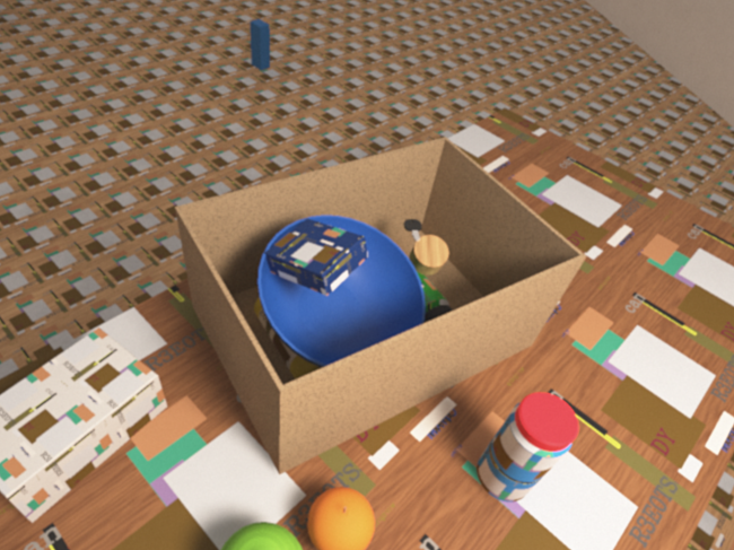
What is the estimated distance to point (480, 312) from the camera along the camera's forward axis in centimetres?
54.3

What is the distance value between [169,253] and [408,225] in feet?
4.22

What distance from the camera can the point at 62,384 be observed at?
0.52 meters

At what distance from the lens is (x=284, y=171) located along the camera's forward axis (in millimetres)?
2164

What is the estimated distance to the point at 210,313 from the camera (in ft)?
1.94

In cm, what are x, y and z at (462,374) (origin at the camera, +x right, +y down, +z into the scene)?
(11.8, 12.3, 64.7)

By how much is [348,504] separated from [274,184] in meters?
0.36

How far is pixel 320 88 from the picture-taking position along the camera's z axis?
8.782 feet

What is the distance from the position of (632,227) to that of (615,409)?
400mm

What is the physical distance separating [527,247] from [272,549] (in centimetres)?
45.1

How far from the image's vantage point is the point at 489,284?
2.457ft

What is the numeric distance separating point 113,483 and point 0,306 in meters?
1.31

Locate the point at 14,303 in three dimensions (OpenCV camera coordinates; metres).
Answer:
(-1.059, 0.084, 1.540)

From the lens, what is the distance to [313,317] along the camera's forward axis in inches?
24.48

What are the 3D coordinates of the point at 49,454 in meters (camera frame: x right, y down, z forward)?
(-0.292, 0.165, 0.467)

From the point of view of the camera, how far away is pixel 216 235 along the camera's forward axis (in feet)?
2.04

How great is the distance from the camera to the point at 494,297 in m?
0.54

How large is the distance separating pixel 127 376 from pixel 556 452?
0.43 m
